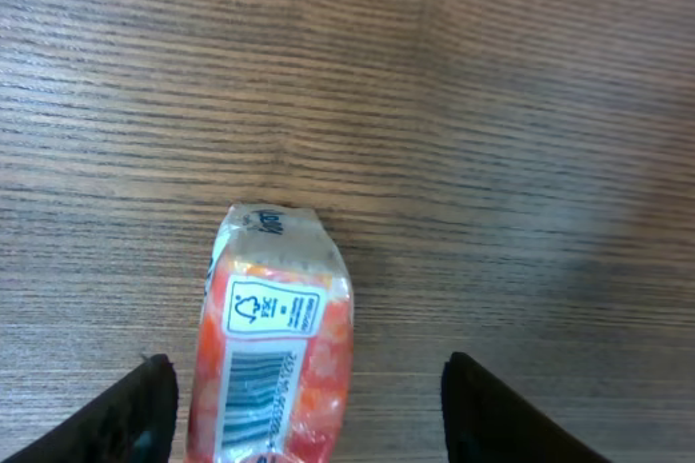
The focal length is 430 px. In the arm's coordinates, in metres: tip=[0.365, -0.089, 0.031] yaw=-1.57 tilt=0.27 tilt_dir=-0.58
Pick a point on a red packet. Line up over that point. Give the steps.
Red packet: at (274, 364)
Spot straight below the gripper: (307, 376)
Offset right in the image ≈ -0.007 m
Offset up in the image ≈ 0.005 m
Image right, in the arm's axes = (cos(yaw), sin(yaw)) = (cos(-1.57), sin(-1.57)) = (0.001, -1.000)
Image up, in the arm's axes = (-sin(yaw), cos(yaw)) = (1.000, 0.001)
Move = offset right × image right + offset up × image up = -0.007 × (0.001, -1.000) + 0.005 × (1.000, 0.001) = (0.005, 0.007) m
Target = tip + move = (0.365, -0.089) + (0.005, 0.007) = (0.370, -0.082) m
Length of the move = √(0.005² + 0.007²) = 0.009 m
Already lined up (within 0.02 m)? 0.009 < 0.02, so yes
